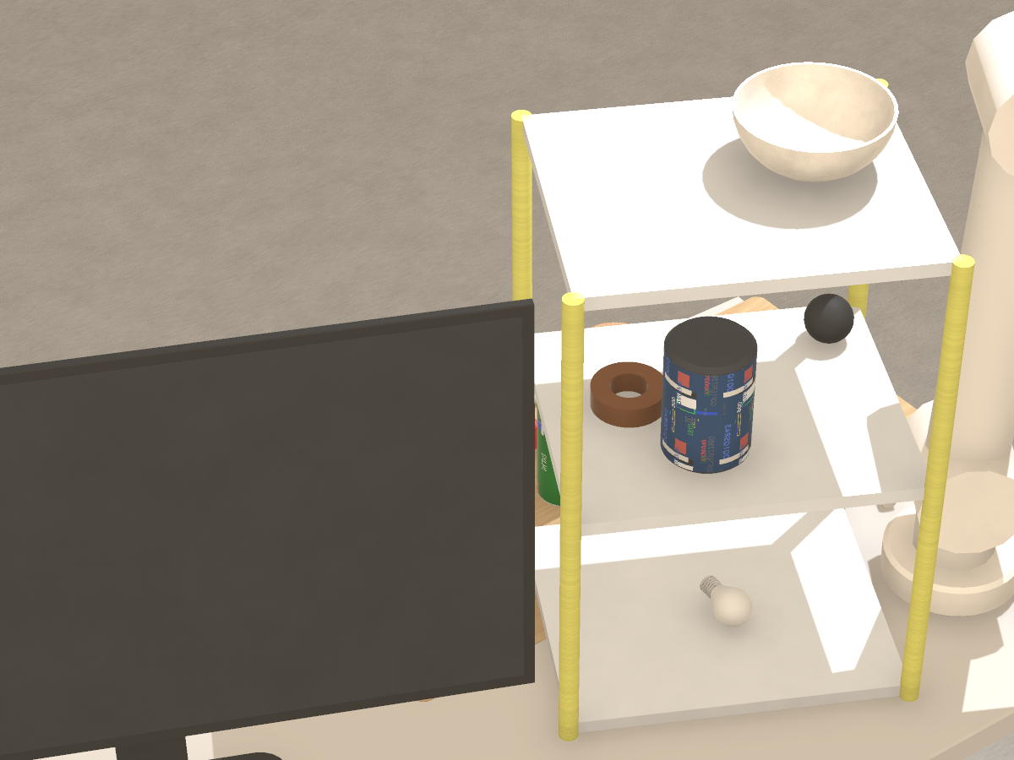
Question: Is the bowl at x=814, y=119 located more distant from the camera compared to the spot at pixel x=395, y=312? Yes or no?
Answer: no

Question: Estimate depth: the can at x=708, y=394.
Answer: 6.8 ft

Question: Say the depth of the ball at x=829, y=318.
Answer: 7.3 ft

Question: If I'm looking through this camera, how far away is the spot at pixel x=699, y=136?
Answer: 6.9 ft

Question: Figure out whether the spot at pixel x=536, y=442 or the spot at pixel x=992, y=92 is nearer the camera.
Answer: the spot at pixel x=992, y=92

Question: I'd like to know which is nearer the camera: the spot at pixel x=838, y=197 or the spot at pixel x=853, y=64.
Answer: the spot at pixel x=838, y=197

Question: What's the depth of the spot at pixel x=737, y=587 in this frame?
Answer: 7.7 ft

